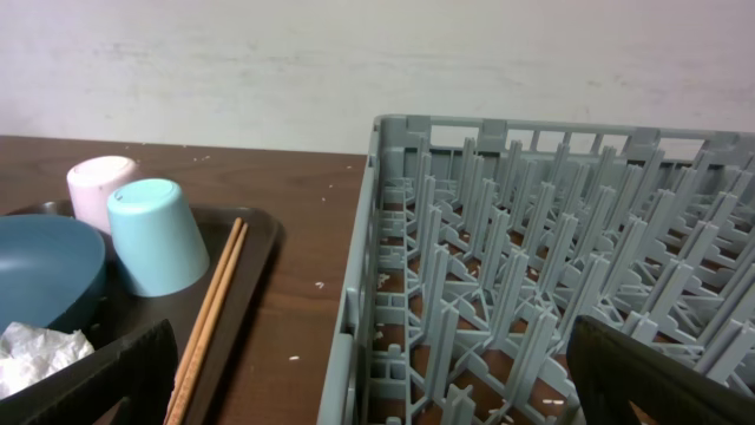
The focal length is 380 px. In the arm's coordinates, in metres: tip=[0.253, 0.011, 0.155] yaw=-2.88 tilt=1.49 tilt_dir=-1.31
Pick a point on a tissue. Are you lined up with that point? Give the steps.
Tissue: at (41, 352)
Where the gripper would land if it went straight down: below the picture
Gap right in the picture ≈ -0.196 m
Gap up in the picture ≈ 0.088 m
Picture right, in the arm's axes = (cos(yaw), sin(yaw)) = (cos(-2.88), sin(-2.88)) = (-0.966, -0.259)
Picture up, in the arm's axes = (-sin(yaw), cos(yaw)) = (0.259, -0.966)
Move = gap right * picture right + gap up * picture up = -0.196 * (-0.966, -0.259) + 0.088 * (0.259, -0.966) = (0.212, -0.034) m
Target = tip + move = (0.253, 0.011) + (0.212, -0.034) = (0.465, -0.023) m
Distance to move = sqrt(0.212^2 + (-0.034)^2) = 0.215 m
Lined up (within 0.02 m)? 0.215 >= 0.02, so no
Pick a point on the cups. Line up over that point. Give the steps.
Cups: at (153, 234)
Where the gripper would land if it went straight down: below the picture
Gap right in the picture ≈ -0.177 m
Gap up in the picture ≈ 0.190 m
Picture right, in the arm's axes = (cos(yaw), sin(yaw)) = (cos(-2.88), sin(-2.88)) = (-0.966, -0.259)
Picture up, in the arm's axes = (-sin(yaw), cos(yaw)) = (0.259, -0.966)
Move = gap right * picture right + gap up * picture up = -0.177 * (-0.966, -0.259) + 0.190 * (0.259, -0.966) = (0.220, -0.138) m
Target = tip + move = (0.253, 0.011) + (0.220, -0.138) = (0.473, -0.127) m
Distance to move = sqrt(0.220^2 + (-0.138)^2) = 0.260 m
Lined up before the move (within 0.02 m)? 0.260 >= 0.02, so no
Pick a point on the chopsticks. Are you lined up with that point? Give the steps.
Chopsticks: at (210, 313)
Where the gripper would land if it went straight down: below the picture
Gap right in the picture ≈ -0.131 m
Gap up in the picture ≈ 0.160 m
Picture right, in the arm's axes = (cos(yaw), sin(yaw)) = (cos(-2.88), sin(-2.88)) = (-0.966, -0.259)
Picture up, in the arm's axes = (-sin(yaw), cos(yaw)) = (0.259, -0.966)
Move = gap right * picture right + gap up * picture up = -0.131 * (-0.966, -0.259) + 0.160 * (0.259, -0.966) = (0.168, -0.121) m
Target = tip + move = (0.253, 0.011) + (0.168, -0.121) = (0.421, -0.110) m
Distance to move = sqrt(0.168^2 + (-0.121)^2) = 0.207 m
Lined up (within 0.02 m)? 0.207 >= 0.02, so no
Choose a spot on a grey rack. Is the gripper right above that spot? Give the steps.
Grey rack: at (556, 283)
Where the gripper would land if it went straight down: below the picture
Gap right in the picture ≈ 0.160 m
Gap up in the picture ≈ 0.194 m
Picture right, in the arm's axes = (cos(yaw), sin(yaw)) = (cos(-2.88), sin(-2.88)) = (-0.966, -0.259)
Picture up, in the arm's axes = (-sin(yaw), cos(yaw)) = (0.259, -0.966)
Move = gap right * picture right + gap up * picture up = 0.160 * (-0.966, -0.259) + 0.194 * (0.259, -0.966) = (-0.104, -0.229) m
Target = tip + move = (0.253, 0.011) + (-0.104, -0.229) = (0.149, -0.218) m
Distance to move = sqrt((-0.104)^2 + (-0.229)^2) = 0.252 m
Lined up (within 0.02 m)? 0.252 >= 0.02, so no
